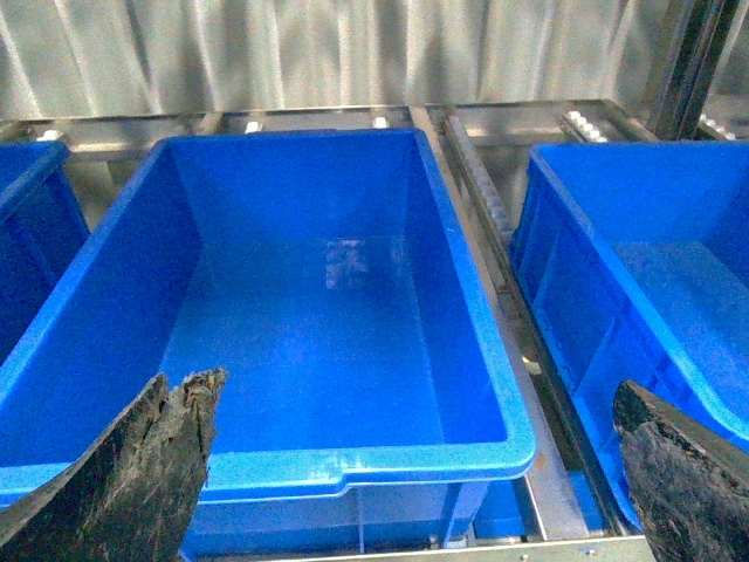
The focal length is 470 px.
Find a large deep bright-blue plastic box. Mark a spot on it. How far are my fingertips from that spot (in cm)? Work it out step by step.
Where the fingertips would meet: at (411, 391), depth ≈ 10.0 cm
Large deep bright-blue plastic box: at (300, 262), depth ≈ 70.5 cm
Ahead = object depth − fingertip depth = 70.5 − 10.0 = 60.5 cm
Right of the fingertips ≈ -12.1 cm
Down from the fingertips ≈ -5.8 cm
Total distance = √(ahead² + right² + down²) = √(60.5² + (-12.1)² + (-5.8)²) = 62.0 cm
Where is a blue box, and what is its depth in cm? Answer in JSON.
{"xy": [42, 227], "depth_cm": 58.9}
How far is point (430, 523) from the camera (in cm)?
35.4
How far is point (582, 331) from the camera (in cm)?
46.8
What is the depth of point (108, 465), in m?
0.073
